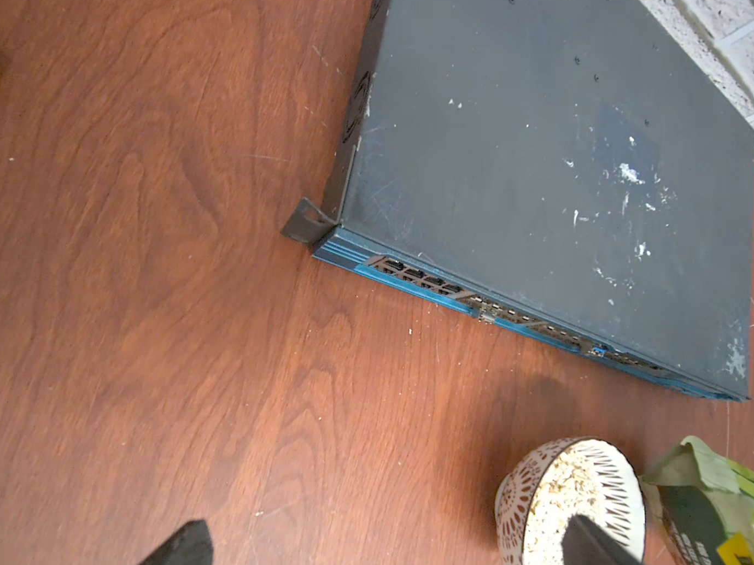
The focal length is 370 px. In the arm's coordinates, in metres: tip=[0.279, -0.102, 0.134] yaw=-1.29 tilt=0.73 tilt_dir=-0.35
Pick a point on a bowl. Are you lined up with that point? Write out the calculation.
Bowl: pixel (512, 506)
Going straight down, the gripper lands at: (287, 442)
Error right in the image: about 0.124 m
Error up in the image: about -0.040 m
Image right, in the arm's axes = (cos(yaw), sin(yaw)) = (cos(-1.29), sin(-1.29)) = (0.277, -0.961)
Image up, in the arm's axes = (-sin(yaw), cos(yaw)) = (0.961, 0.277)
Move = error right * image right + error up * image up = 0.124 * (0.277, -0.961) + (-0.040) * (0.961, 0.277) = (-0.004, -0.130) m
Goal = tip + move = (0.279, -0.102) + (-0.004, -0.130) = (0.275, -0.232) m
Length of the move = sqrt((-0.004)^2 + (-0.130)^2) = 0.130 m
Lined up (within 0.02 m)? 0.130 >= 0.02, so no
